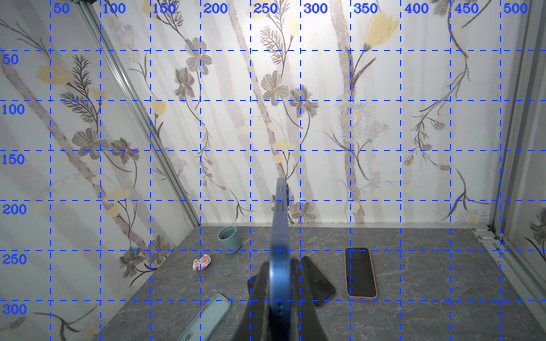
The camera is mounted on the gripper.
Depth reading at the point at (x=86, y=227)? 65.2 cm.
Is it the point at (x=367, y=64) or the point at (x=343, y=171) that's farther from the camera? The point at (x=343, y=171).
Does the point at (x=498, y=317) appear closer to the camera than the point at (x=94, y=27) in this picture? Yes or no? Yes.
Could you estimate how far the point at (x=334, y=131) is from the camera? 64.5 cm.
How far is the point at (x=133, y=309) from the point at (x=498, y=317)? 99.8 cm.
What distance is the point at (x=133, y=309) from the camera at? 65.8 cm.
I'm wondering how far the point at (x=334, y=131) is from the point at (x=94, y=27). 93.5 cm.
